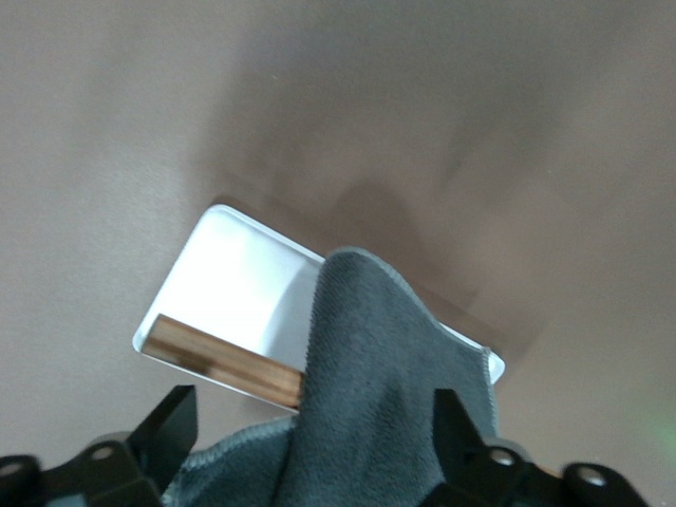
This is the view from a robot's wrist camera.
<question>how much distance between gripper fingers and the wooden strip
[cm] Use a full sentence.</question>
<answer>The gap between the jaw tips and the wooden strip is about 4.4 cm.</answer>
<question>How much should the claw move across and up or down to aim at the cloth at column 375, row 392 in cm? Use a full sentence.</question>
<answer>Depth aside, aligning with the cloth needs a move of 2.4 cm right and 0.6 cm up.</answer>
<question>How far must the jaws travel forward to reach the level of the white tray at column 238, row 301 in cm? Use a full sentence.</question>
<answer>Along the gripper's pointing direction, the white tray lies ahead of the fingertips by 8.4 cm.</answer>
<question>Work out how much the end effector should move sideways and vertically to point at the white tray. [cm] Use a full sentence.</question>
<answer>The gripper is lined up with the white tray once it moves 5.2 cm left and 2.9 cm up.</answer>
